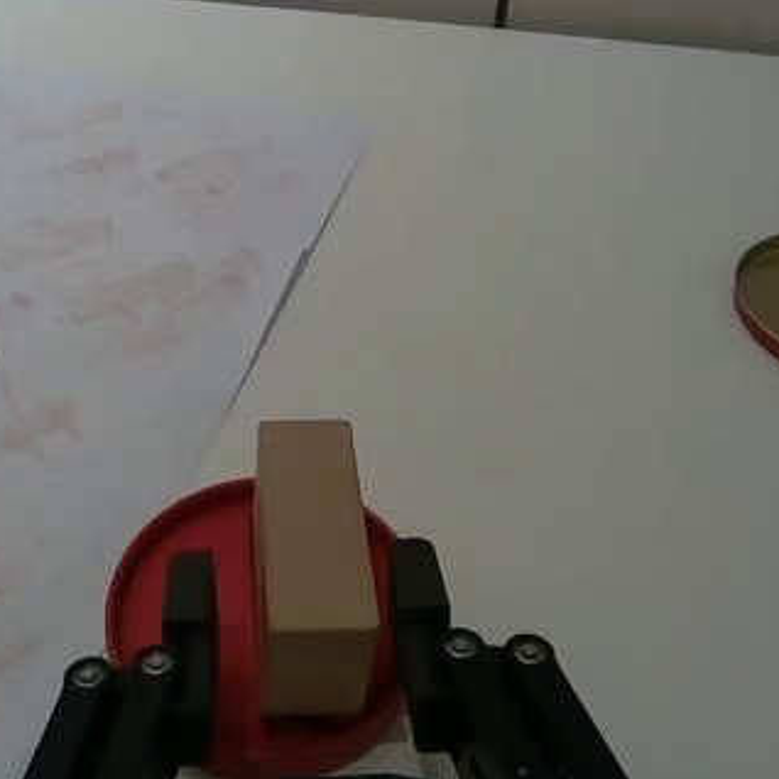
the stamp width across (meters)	0.019
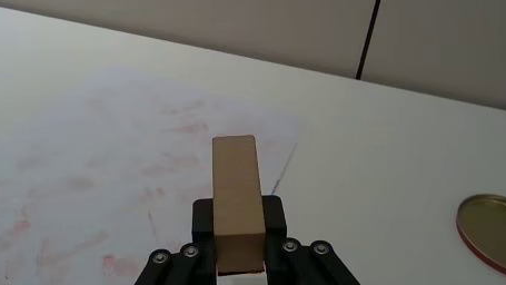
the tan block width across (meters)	0.019
